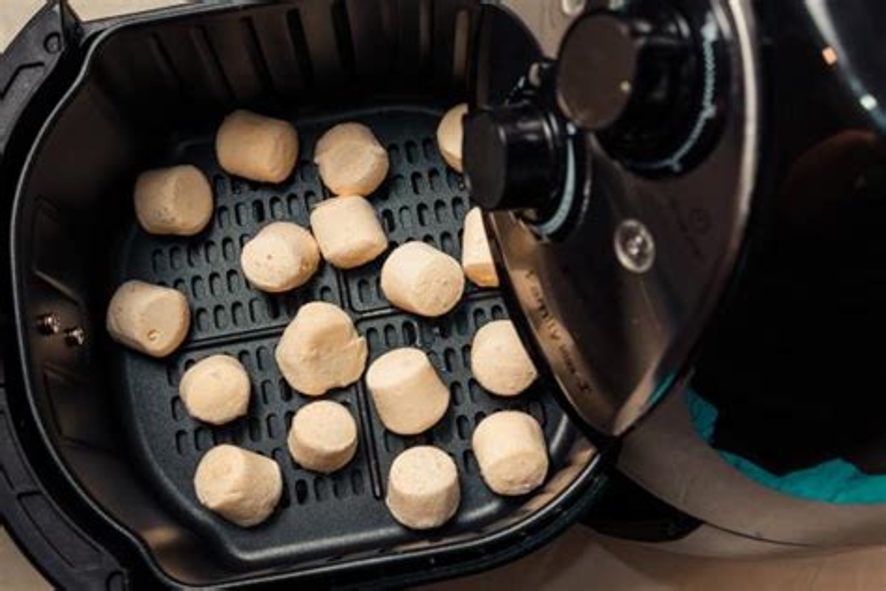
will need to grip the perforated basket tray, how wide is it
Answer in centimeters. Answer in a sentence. The width of the perforated basket tray is 19.3 centimeters.
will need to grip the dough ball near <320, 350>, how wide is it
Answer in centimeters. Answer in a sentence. The width of the dough ball near <320, 350> is 3.8 centimeters.
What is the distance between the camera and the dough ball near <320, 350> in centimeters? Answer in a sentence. The dough ball near <320, 350> has a depth from the camera of 74.4 centimeters.
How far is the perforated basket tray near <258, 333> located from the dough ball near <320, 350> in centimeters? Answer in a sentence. The vector from the perforated basket tray near <258, 333> to the dough ball near <320, 350> has a length of 3.7 centimeters.
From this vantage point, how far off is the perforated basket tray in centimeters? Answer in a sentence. The perforated basket tray is at a depth of 76.7 centimeters.
